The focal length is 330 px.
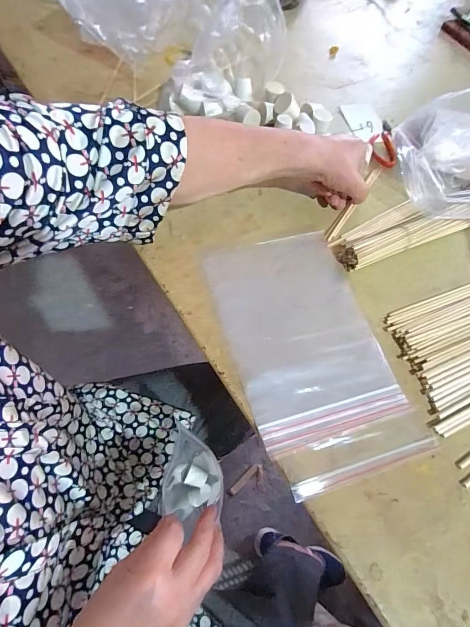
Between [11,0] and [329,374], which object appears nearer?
[329,374]

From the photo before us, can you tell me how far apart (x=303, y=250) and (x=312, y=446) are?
0.241 meters

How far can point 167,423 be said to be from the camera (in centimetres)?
49.6

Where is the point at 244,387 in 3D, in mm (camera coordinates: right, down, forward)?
(10, 79, 335)

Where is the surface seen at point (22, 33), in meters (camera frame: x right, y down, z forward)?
(-0.348, -0.452, 0.600)

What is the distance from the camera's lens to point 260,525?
89.2cm

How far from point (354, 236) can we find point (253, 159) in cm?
17.3

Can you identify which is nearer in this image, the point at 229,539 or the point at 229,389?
the point at 229,389

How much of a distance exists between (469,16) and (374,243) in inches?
26.94

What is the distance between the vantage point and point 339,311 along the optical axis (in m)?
0.387

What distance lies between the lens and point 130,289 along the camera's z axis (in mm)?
1266

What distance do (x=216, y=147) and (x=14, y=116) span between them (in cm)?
16.3

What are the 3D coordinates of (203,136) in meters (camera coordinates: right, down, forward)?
(-0.029, -0.160, 0.324)

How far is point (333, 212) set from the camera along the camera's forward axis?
18.18 inches

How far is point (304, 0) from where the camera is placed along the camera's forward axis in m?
0.755

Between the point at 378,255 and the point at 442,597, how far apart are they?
34.9 cm

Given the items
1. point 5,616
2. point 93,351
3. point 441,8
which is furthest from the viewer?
point 93,351

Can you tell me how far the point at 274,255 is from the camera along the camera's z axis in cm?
42.1

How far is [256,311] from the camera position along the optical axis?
1.250 feet

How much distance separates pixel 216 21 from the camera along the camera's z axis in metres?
0.481

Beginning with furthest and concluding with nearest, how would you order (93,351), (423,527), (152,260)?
(93,351), (152,260), (423,527)

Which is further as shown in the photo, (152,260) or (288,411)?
(152,260)

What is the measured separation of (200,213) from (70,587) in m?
0.437
